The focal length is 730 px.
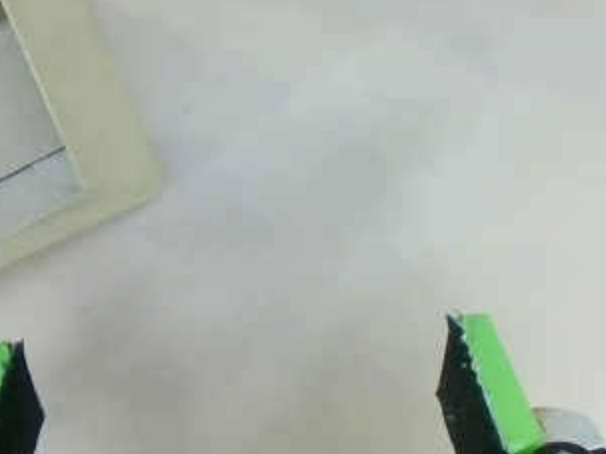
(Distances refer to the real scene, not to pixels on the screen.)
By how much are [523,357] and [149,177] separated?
0.459ft

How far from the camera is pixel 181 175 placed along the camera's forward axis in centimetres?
24.3

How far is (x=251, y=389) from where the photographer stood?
0.801 ft

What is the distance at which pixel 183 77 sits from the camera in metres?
0.242

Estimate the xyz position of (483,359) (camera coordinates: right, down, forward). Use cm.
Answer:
(3.2, 2.4, 12.5)

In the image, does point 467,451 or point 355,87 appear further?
point 355,87

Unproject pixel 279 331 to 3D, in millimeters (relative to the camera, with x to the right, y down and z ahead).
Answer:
(-8, 35, 243)

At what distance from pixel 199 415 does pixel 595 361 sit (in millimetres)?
139

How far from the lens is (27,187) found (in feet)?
0.802

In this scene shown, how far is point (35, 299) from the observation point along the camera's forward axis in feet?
0.806

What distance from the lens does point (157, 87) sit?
0.243 m

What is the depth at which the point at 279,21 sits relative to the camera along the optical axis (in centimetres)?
24.1

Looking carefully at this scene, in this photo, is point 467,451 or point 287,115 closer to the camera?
point 467,451

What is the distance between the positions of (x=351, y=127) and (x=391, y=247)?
0.042 meters

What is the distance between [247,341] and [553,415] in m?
0.146

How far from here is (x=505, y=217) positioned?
0.240m

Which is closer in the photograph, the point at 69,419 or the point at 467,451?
the point at 467,451
